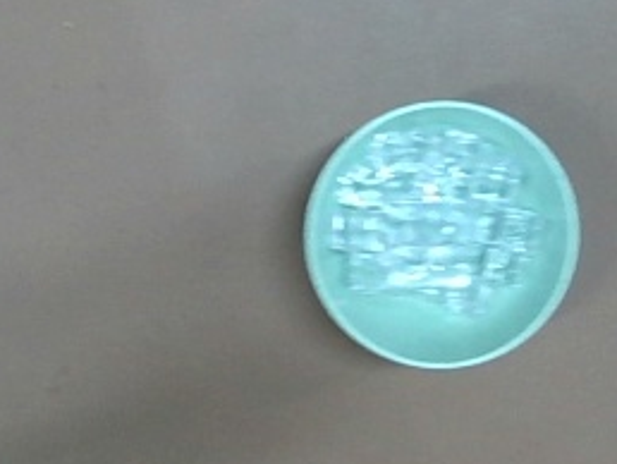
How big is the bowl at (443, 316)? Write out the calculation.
Physical size ~ 13.9 cm
Opposite edges: (304, 234), (579, 234)
Size in the image = 579 - 304 = 275 px
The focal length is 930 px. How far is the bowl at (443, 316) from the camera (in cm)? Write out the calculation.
Distance from the camera = focal length * physical size / size in the image = 930 * 13.9 / 275 = 47.0 cm
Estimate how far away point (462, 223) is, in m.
0.490
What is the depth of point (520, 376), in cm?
52.2
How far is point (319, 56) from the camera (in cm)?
50.3
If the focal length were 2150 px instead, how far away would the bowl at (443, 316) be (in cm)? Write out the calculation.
Distance from the camera = focal length * physical size / size in the image = 2150 * 13.9 / 275 = 108.7 cm
